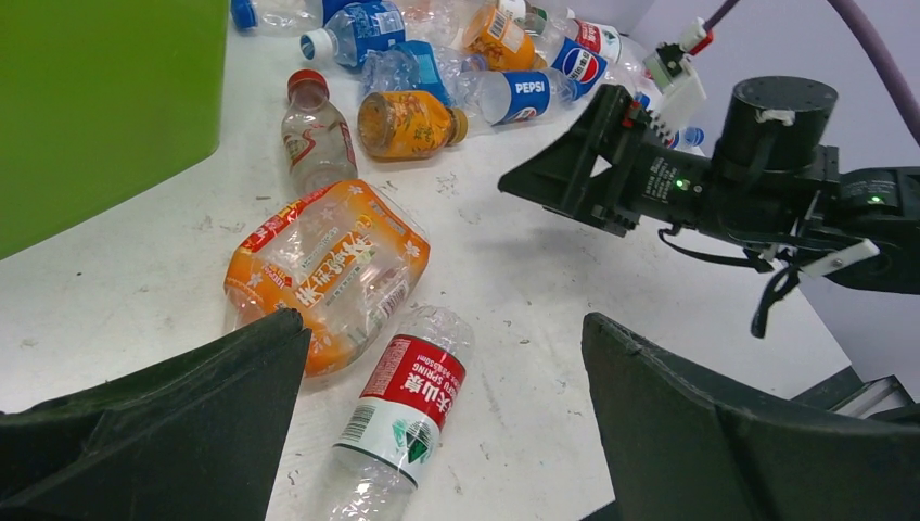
### If the gripper moved sideways into the crushed orange-labelled bottle at pixel (x=330, y=263), which side of the gripper, right or left, would lead into the contact, as the camera sees it?
A) left
B) right
A

### If a hook dragged the tall lime-green plastic bin at pixel (x=113, y=62) horizontally until it reached the nearer side edge of the picture, would it move right or left?
A) right
B) left
B

